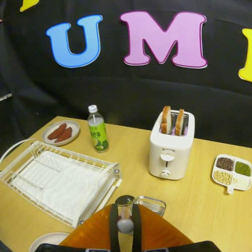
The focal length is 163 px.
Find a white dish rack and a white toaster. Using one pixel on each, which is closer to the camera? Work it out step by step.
White dish rack: pixel (58, 179), depth ≈ 51.2 cm
White toaster: pixel (171, 146), depth ≈ 40.7 cm
Compare the depths: 40.7 < 51.2
Answer: white toaster
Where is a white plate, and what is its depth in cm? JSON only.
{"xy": [47, 239], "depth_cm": 30.7}
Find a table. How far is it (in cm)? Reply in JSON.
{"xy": [212, 203], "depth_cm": 38.9}
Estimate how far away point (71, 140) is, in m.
0.709
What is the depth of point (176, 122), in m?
0.443
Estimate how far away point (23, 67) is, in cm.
78.5
